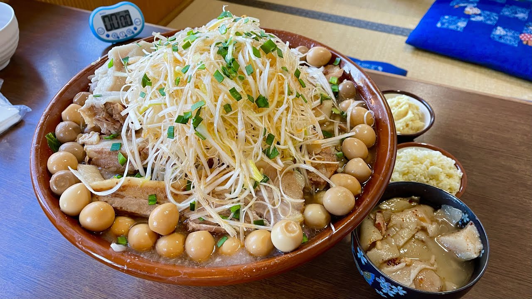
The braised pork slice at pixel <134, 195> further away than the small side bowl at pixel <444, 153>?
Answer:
nope
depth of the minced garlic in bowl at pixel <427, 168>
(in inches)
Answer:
The depth of the minced garlic in bowl at pixel <427, 168> is 20 inches.
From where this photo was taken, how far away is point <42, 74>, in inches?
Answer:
Point <42, 74> is at a depth of 26 inches.
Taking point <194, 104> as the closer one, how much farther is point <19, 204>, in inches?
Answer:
The additional distance from the camera to point <19, 204>, beyond point <194, 104>, is 4 inches.
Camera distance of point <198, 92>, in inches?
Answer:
The distance from the camera to point <198, 92> is 16 inches.
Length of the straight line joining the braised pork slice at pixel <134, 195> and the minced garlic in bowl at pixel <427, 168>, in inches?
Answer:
In the real scene, the braised pork slice at pixel <134, 195> and the minced garlic in bowl at pixel <427, 168> are separated by 14 inches, point to point.
